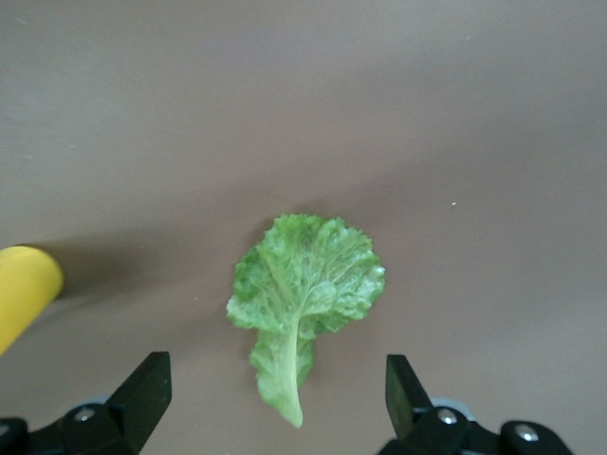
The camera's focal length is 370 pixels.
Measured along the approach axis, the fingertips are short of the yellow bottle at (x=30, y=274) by 8.3 cm.
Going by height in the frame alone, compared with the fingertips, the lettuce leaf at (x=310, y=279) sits higher.
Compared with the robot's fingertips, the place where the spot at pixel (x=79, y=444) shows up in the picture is lower.
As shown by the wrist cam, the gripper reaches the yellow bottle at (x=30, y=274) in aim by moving up.
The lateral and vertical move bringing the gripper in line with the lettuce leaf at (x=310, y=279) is 1.5 cm to the right and 0.8 cm up.
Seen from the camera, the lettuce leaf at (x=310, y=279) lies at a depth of 28.2 cm.
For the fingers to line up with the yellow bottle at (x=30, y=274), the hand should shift 17.2 cm to the left.
